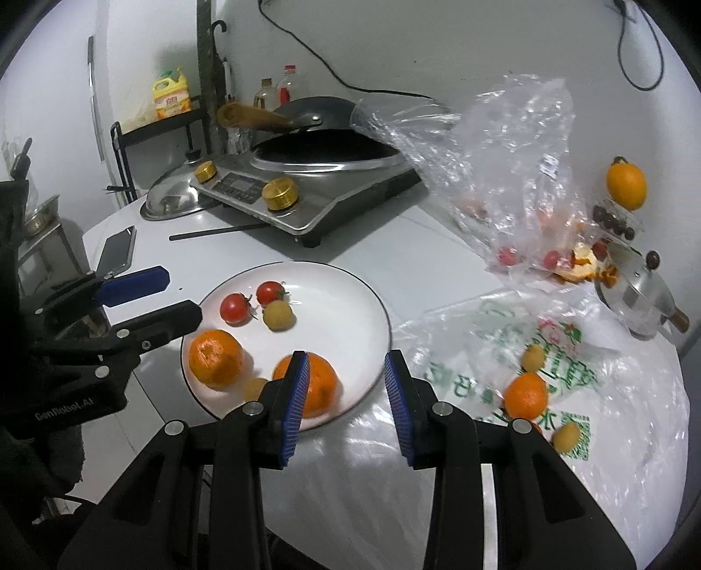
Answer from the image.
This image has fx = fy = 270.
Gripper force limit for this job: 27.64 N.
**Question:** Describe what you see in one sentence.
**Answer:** Dark gripper arms reach over a white counter where a round plate holds orange fruits, small red tomatoes and small brownish round fruits, with clear plastic bags and more fruit to the right and a pan on a cooktop behind.

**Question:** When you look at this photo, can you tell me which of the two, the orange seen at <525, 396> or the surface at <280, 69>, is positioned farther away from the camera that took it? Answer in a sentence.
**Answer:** Out of the orange seen at <525, 396> and the surface at <280, 69>, the one further from the camera is the surface at <280, 69>.

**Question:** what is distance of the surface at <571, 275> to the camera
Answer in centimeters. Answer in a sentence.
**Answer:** In this image, the depth of the surface at <571, 275> is roughly 27.9 cm.

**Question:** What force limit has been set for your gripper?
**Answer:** My gripper force limit is 27.64 N.

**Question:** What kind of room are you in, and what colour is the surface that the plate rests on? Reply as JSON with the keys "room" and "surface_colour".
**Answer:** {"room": "kitchen", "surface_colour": "white"}

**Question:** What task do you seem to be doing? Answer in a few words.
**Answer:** Sorting or moving fruit

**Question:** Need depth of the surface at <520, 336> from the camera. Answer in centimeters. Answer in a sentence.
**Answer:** The surface at <520, 336> sits 22.5 cm from the camera.

